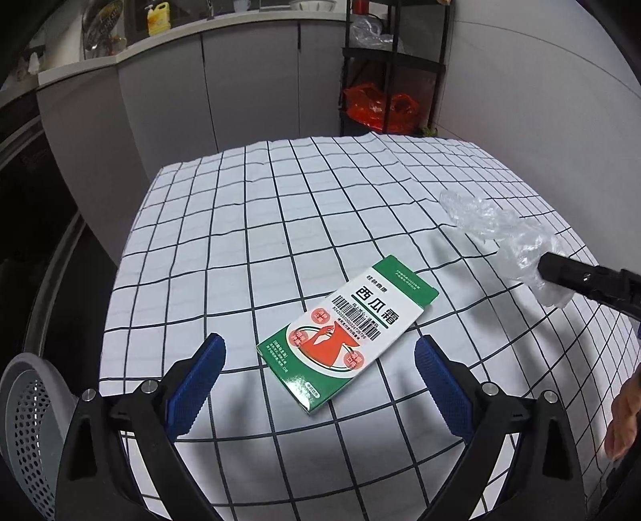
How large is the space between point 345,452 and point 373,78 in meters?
1.149

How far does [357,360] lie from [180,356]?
12.6 cm

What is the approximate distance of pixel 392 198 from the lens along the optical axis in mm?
274

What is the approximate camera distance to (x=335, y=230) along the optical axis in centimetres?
23.7

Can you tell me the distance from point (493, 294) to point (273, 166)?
0.315 metres

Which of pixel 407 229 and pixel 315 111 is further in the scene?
pixel 315 111

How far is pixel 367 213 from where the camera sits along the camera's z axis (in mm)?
256

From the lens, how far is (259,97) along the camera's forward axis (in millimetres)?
760

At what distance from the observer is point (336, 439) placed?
123mm

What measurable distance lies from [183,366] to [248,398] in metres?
0.076

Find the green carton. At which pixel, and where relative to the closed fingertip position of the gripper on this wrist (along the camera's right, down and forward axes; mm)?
(348, 328), offset (17, 1, 13)

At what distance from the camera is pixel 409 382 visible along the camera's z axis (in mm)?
145

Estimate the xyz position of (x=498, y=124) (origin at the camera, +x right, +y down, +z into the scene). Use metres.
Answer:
(0.461, -0.374, 0.432)

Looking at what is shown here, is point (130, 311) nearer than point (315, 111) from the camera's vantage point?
Yes

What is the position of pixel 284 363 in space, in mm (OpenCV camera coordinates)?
(-21, 54, 130)

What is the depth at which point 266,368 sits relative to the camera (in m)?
0.152

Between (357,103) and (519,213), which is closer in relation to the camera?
(519,213)

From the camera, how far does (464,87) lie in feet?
1.557
